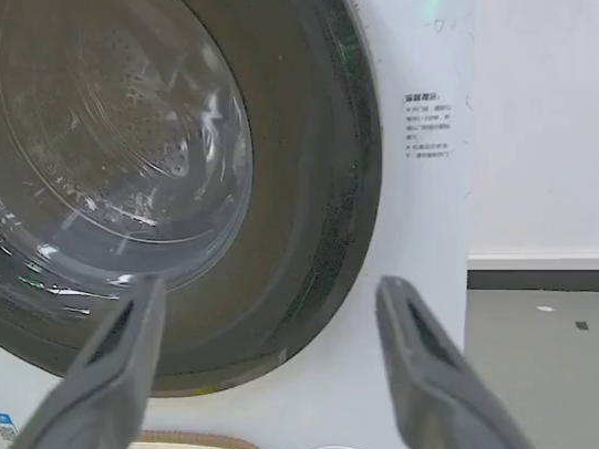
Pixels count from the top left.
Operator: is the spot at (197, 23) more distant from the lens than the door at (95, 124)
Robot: no
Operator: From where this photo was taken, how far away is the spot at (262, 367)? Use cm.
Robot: 46cm
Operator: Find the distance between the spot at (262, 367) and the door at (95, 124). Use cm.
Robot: 26cm
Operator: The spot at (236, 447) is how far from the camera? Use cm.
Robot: 54cm
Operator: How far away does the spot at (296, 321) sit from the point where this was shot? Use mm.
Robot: 436mm
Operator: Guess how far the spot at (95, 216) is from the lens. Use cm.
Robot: 52cm
